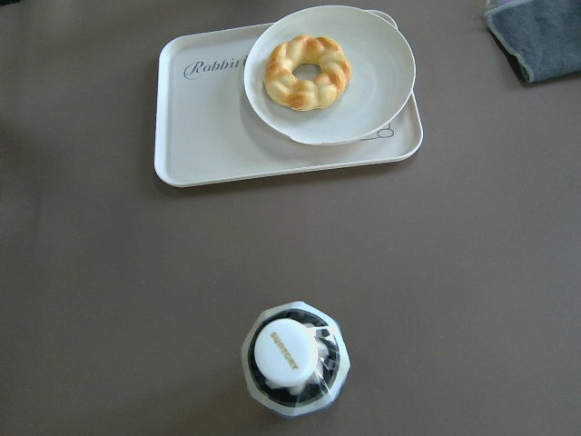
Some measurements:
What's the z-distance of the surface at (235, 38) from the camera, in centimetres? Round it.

That's 56 centimetres.

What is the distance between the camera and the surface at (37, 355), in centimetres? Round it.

Roughly 43 centimetres from the viewpoint.

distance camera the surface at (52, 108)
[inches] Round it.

It's 22 inches away.

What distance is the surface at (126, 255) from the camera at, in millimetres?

Maybe 459 millimetres.

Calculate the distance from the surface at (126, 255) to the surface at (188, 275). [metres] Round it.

Just about 0.08 metres.

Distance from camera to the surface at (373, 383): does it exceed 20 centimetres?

Yes.

